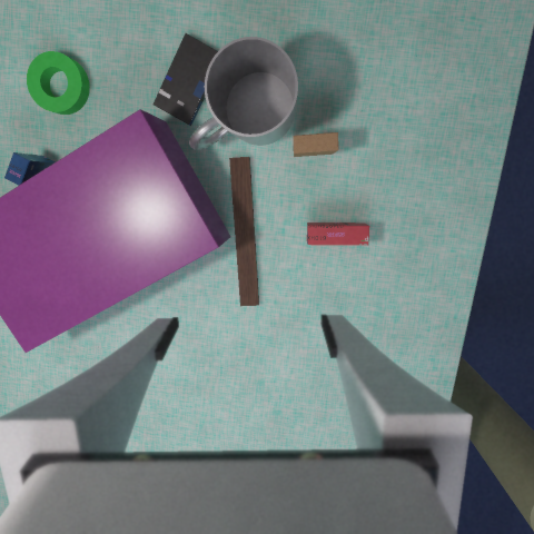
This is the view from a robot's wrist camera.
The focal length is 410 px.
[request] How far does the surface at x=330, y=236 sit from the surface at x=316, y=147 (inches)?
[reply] about 4 in
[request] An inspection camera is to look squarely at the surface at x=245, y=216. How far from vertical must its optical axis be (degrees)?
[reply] about 0 degrees
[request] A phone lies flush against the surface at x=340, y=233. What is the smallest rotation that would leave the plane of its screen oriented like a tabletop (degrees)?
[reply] about 0 degrees
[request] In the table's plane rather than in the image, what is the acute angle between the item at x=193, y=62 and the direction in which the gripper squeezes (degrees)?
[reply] about 60 degrees
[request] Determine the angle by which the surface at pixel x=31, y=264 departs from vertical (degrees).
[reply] about 90 degrees
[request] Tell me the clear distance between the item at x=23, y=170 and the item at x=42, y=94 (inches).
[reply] about 2 in
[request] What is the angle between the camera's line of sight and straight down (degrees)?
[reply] about 12 degrees
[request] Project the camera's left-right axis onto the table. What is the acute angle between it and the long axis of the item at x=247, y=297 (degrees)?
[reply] about 87 degrees
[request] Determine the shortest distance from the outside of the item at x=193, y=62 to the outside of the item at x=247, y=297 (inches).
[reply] about 2 in
